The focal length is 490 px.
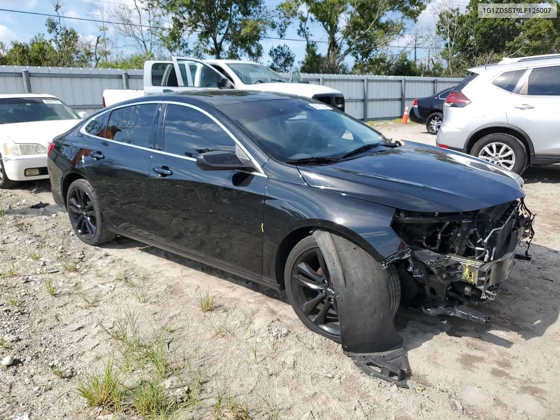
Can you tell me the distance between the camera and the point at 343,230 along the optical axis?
10.1 feet

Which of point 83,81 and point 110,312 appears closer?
point 110,312

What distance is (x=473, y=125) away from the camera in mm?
7535

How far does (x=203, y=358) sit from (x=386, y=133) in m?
13.9

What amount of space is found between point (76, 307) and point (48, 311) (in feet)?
0.68

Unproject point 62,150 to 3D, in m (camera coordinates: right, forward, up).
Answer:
(-2.43, 5.43, 0.66)

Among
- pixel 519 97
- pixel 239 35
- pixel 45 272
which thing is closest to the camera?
pixel 45 272

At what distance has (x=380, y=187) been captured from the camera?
310 centimetres

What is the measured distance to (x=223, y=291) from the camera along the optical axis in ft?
13.9

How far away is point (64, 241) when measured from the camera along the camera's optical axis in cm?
557

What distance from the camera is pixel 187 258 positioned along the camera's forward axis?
5.04 m

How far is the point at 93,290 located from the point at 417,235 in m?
2.86

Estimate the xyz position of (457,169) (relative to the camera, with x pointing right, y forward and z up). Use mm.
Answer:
(1298, 3549, 293)

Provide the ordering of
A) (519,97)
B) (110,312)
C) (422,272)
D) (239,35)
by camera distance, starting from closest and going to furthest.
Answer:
(422,272), (110,312), (519,97), (239,35)

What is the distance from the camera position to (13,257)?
16.6 ft

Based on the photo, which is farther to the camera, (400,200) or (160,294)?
(160,294)

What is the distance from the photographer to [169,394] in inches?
109

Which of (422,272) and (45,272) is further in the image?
(45,272)

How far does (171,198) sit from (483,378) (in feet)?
8.83

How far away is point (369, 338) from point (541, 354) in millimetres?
1183

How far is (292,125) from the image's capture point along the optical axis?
159 inches

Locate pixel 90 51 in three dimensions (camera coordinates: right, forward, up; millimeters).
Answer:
(-13663, 35062, 11438)

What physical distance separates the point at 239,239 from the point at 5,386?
176 cm
